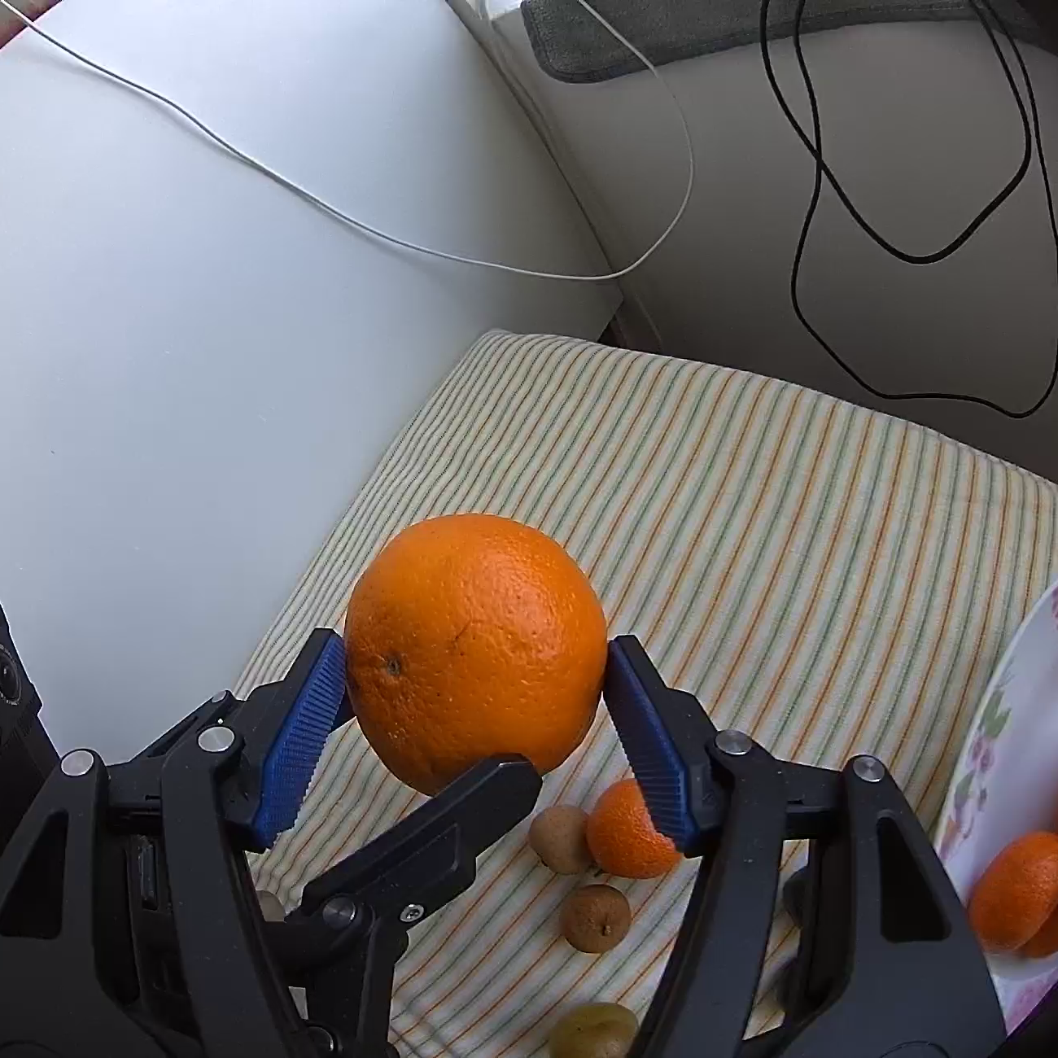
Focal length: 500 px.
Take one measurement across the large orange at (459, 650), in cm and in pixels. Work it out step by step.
True size ≈ 5.8 cm
Edge pixels: (348, 671), (605, 624)
Apparent size = √((605 − 348)² + (671 − 624)²) = 261 px
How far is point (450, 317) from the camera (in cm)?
33.9
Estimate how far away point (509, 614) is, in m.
0.10
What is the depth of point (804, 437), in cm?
17.8
